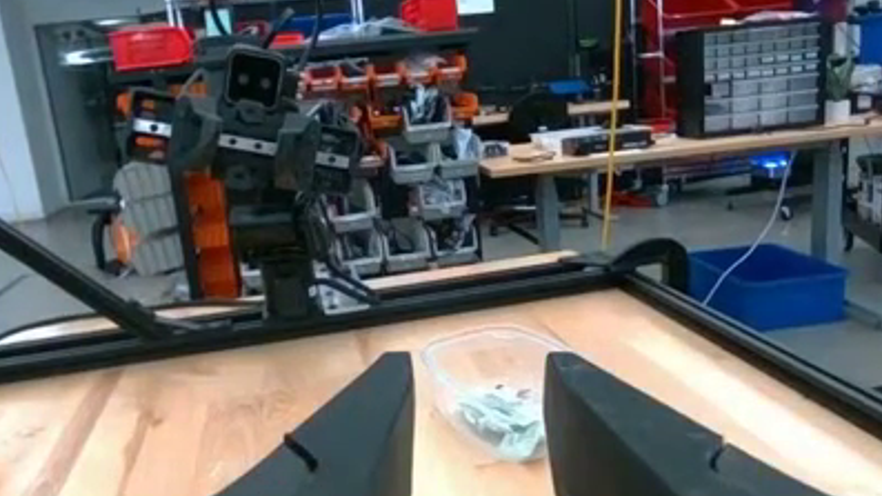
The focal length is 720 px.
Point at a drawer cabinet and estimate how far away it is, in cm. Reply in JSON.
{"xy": [758, 76], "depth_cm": 256.6}
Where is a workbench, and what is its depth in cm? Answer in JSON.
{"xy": [669, 154], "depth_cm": 243.0}
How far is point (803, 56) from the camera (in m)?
2.542
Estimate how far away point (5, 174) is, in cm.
511.5
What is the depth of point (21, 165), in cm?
513.0
